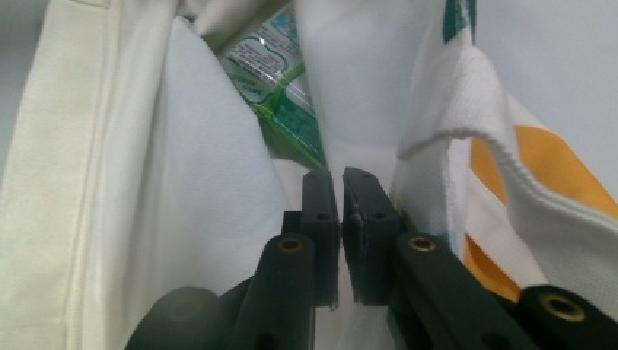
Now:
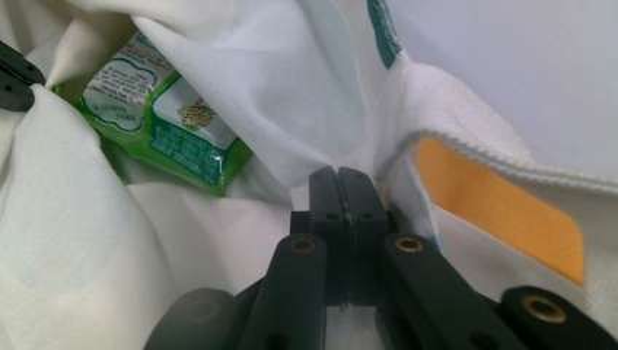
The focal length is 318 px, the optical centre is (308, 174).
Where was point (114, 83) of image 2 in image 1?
[250, 60]
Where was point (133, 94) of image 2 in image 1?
[267, 73]
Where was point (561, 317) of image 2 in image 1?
on the gripper
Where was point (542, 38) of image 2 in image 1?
[607, 105]
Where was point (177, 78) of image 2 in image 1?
[306, 68]
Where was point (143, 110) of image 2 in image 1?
[274, 88]
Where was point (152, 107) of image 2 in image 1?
[284, 88]
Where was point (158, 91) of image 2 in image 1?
[289, 76]
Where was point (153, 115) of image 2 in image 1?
[283, 96]
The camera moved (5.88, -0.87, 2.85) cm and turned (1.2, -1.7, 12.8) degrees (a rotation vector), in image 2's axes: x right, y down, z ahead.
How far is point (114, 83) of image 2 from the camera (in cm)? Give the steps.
Match in image 1: (250, 60)
Lens distortion: small
Corrected for the turn = (250, 60) rotated by (-1.2, 1.7, -12.8) degrees = (237, 82)
Parallax in x = 237 - 114 = 123 px
Pixels from centre = 237 - 308 = -71 px
Depth = (focal length · move right - pixels from centre · move ahead) / parallax = (318 · 5.88 - (-71) · 2.85) / 123 = (1869.84 - (-202.35)) / 123 = 2072.19 / 123 = 16.8 cm
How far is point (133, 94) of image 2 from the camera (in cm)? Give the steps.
Match in image 1: (267, 73)
Lens distortion: small
Corrected for the turn = (267, 73) rotated by (-1.2, 1.7, -12.8) degrees = (256, 91)
Parallax in x = 256 - 133 = 123 px
Pixels from centre = 256 - 308 = -52 px
Depth = (focal length · move right - pixels from centre · move ahead) / parallax = (318 · 5.88 - (-52) · 2.85) / 123 = (1869.84 - (-148.2)) / 123 = 2018.04 / 123 = 16.4 cm
